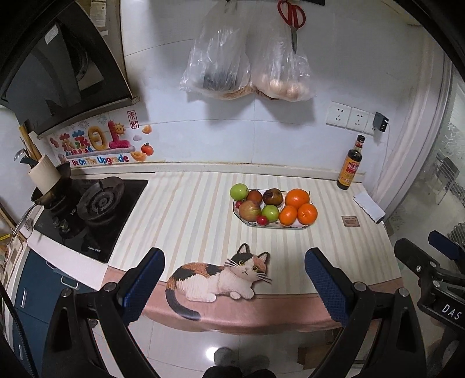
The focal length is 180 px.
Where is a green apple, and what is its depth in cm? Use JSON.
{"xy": [270, 211], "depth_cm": 51.6}
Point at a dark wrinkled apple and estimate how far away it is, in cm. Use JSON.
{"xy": [273, 196], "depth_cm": 55.0}
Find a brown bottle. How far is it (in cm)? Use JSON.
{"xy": [354, 155], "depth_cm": 55.4}
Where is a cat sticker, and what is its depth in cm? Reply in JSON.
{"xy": [200, 281], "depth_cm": 42.5}
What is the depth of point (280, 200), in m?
0.554
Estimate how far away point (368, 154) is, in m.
0.597
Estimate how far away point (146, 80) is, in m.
0.467
